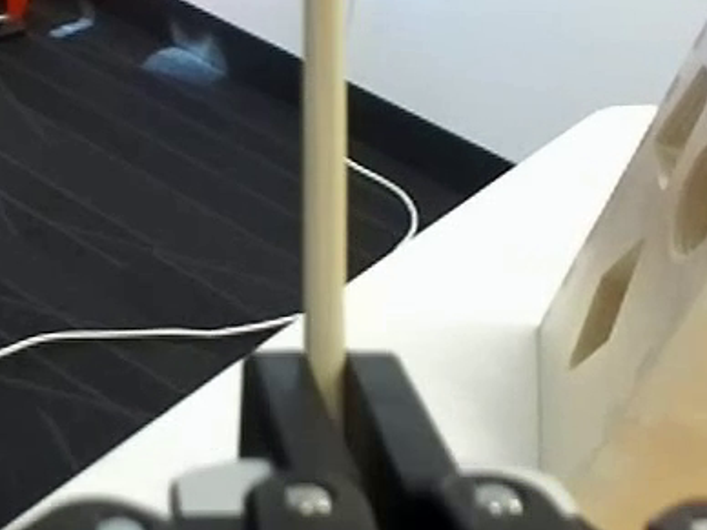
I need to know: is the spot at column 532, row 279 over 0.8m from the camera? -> nope
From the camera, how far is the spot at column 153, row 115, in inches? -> roughly 112.6in
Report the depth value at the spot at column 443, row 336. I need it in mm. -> roughly 495mm
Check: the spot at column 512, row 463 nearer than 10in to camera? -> nope
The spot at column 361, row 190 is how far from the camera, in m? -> roughly 2.979m
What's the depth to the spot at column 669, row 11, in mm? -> roughly 2876mm
